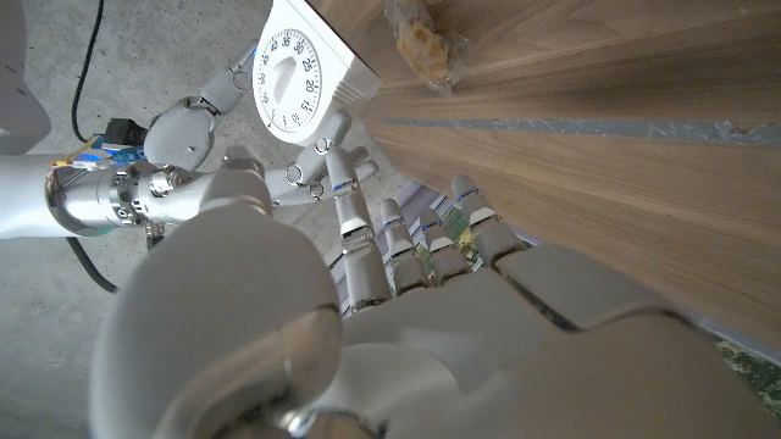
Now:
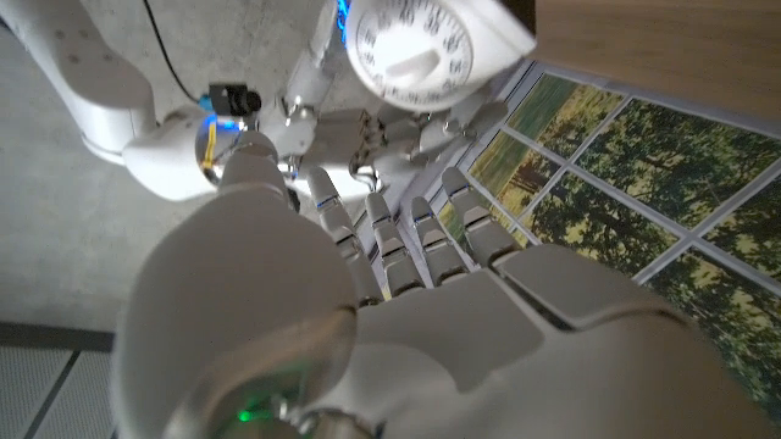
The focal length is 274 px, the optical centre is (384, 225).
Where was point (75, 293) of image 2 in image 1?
out of view
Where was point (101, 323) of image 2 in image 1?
out of view
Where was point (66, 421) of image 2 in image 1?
out of view
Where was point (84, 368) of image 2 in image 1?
out of view
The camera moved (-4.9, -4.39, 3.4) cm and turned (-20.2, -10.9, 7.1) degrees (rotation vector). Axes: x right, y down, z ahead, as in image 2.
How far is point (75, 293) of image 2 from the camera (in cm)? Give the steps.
In image 1: out of view, so can't triangulate
Estimated depth ≈ 94.6 cm
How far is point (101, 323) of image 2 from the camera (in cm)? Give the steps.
In image 1: out of view, so can't triangulate
Estimated depth ≈ 104.1 cm
